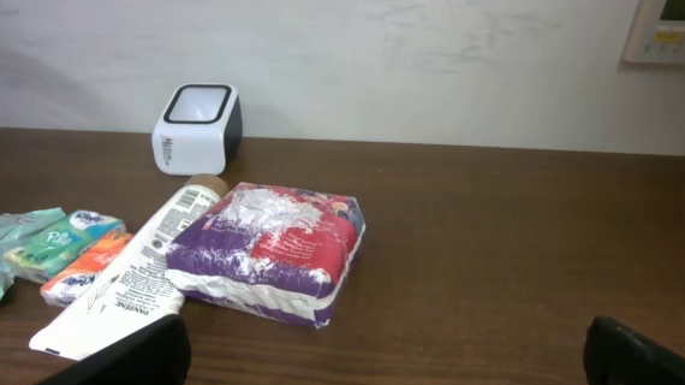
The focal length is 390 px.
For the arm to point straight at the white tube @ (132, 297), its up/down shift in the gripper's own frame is 111 mm down.
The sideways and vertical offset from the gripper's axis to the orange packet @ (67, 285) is 245 mm to the left and 118 mm down.
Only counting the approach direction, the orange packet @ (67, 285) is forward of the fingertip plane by 170 mm.
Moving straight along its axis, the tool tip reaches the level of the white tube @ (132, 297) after 148 mm.
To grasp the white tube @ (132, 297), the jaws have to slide left.
